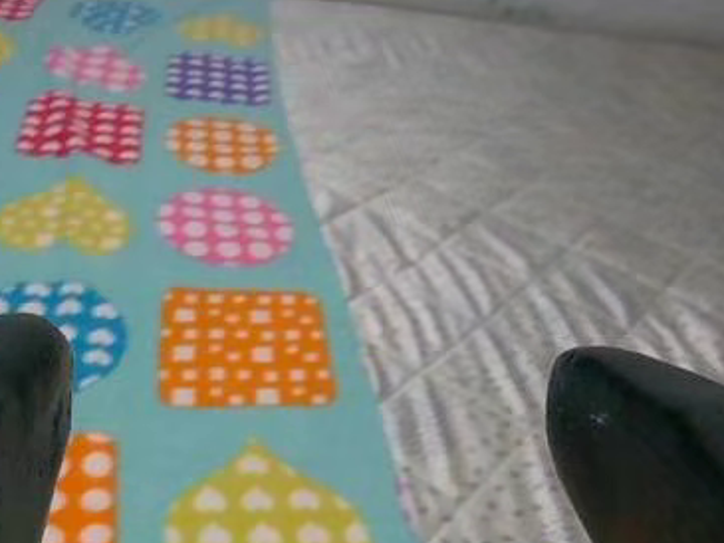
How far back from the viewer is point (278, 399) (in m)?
0.58

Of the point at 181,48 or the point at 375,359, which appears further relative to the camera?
the point at 181,48

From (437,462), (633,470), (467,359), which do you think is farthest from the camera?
(467,359)

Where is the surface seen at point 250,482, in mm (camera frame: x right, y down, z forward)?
(-72, 138, 515)

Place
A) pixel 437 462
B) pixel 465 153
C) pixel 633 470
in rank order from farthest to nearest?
pixel 465 153 > pixel 437 462 > pixel 633 470

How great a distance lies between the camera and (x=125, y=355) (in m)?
0.59

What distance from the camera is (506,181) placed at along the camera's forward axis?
3.120 ft

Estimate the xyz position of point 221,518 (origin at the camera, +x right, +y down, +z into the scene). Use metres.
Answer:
(-0.087, 0.154, 0.487)

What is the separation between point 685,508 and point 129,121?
87.1 centimetres

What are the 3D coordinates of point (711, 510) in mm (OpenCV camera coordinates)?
(29, 20, 71)

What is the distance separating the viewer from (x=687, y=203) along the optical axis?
39.22 inches

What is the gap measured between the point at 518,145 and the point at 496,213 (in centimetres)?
19.2

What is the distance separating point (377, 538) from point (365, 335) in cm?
20.1

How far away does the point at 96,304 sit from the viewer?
2.054ft

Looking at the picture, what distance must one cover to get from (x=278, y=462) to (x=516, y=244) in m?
0.40

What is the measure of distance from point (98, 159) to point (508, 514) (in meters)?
0.52

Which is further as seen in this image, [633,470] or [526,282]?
[526,282]

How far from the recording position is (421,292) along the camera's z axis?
733mm

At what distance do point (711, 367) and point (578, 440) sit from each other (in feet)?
2.27

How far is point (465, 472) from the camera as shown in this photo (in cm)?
56.8

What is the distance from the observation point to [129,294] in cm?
64.7

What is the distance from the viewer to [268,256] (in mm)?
730

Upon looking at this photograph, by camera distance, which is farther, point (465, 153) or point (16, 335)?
point (465, 153)
